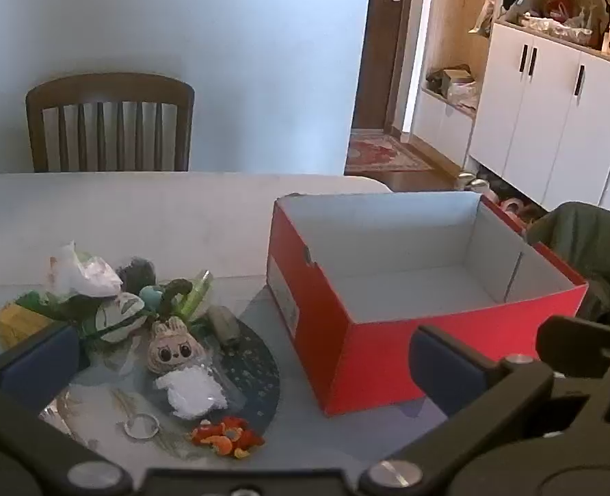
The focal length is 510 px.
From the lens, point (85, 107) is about 124.5 cm away.
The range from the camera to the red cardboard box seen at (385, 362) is 41.3 cm.
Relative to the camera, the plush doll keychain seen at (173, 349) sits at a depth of 44.2 cm.
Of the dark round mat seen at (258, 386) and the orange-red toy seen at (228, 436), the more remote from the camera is the dark round mat.
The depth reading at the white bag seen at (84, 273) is 42.7 cm.
